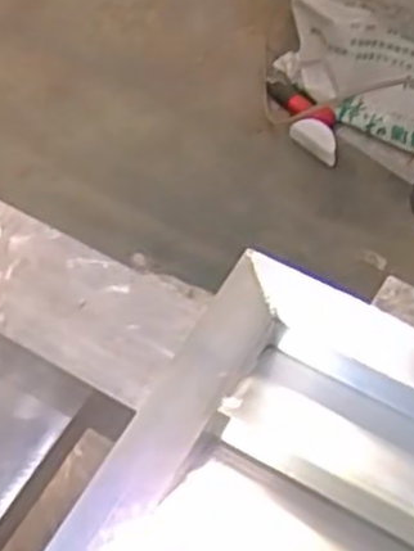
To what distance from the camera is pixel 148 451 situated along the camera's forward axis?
519mm

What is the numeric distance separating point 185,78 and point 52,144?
0.990 ft

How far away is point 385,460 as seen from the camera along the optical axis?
1.800 feet

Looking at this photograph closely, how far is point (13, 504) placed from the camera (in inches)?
27.75

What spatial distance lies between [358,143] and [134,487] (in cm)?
129.7

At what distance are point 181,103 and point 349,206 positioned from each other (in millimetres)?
386

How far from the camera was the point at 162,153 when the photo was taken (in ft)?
5.45

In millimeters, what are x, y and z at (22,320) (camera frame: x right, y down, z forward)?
(-140, 34, 664)

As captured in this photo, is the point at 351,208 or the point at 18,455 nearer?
the point at 18,455

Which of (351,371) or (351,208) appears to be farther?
(351,208)

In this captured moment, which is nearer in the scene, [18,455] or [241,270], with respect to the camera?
[241,270]

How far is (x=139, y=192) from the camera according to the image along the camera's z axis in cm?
161.7

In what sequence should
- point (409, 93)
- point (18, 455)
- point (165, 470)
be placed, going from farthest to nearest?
1. point (409, 93)
2. point (18, 455)
3. point (165, 470)

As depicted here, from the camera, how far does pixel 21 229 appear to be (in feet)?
2.32

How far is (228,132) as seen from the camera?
1.69 m

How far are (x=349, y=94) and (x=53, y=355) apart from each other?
1122 millimetres

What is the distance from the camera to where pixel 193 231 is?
64.09 inches

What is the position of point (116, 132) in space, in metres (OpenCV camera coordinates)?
(-0.175, -0.276, 1.660)

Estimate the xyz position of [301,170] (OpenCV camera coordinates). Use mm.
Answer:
(184, -205, 1670)

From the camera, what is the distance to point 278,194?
1639 millimetres

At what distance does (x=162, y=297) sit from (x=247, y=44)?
1.22 metres

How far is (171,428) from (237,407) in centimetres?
5.3

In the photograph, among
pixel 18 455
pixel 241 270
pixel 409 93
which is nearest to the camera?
pixel 241 270
